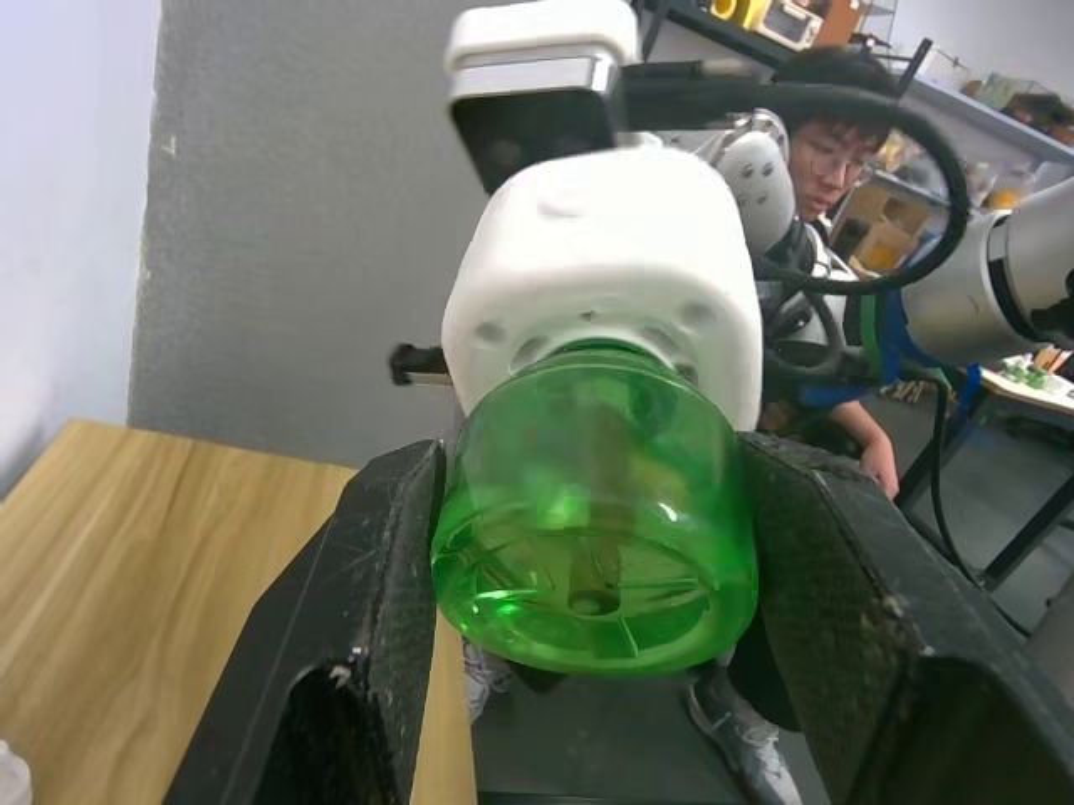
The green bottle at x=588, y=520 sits 7.7 cm from the camera.
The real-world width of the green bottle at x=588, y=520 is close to 4.1 cm.
